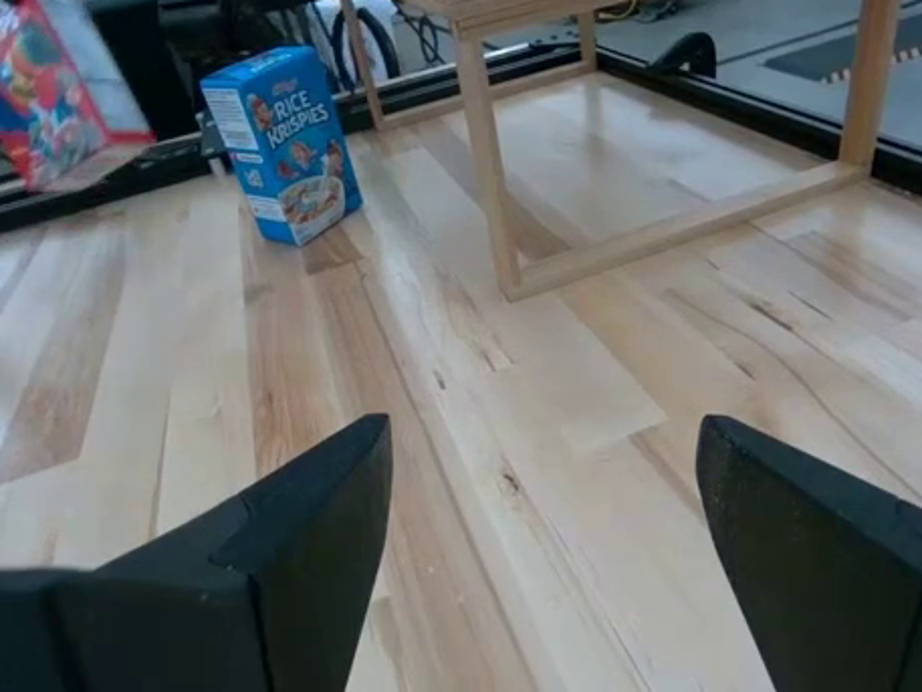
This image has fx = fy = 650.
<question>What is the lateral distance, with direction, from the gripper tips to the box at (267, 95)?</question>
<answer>left by 15.7 cm</answer>
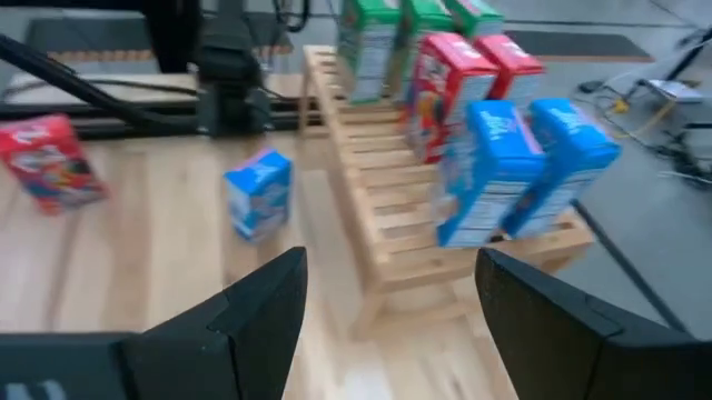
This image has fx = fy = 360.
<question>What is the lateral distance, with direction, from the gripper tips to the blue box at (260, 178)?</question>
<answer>left by 12.9 cm</answer>
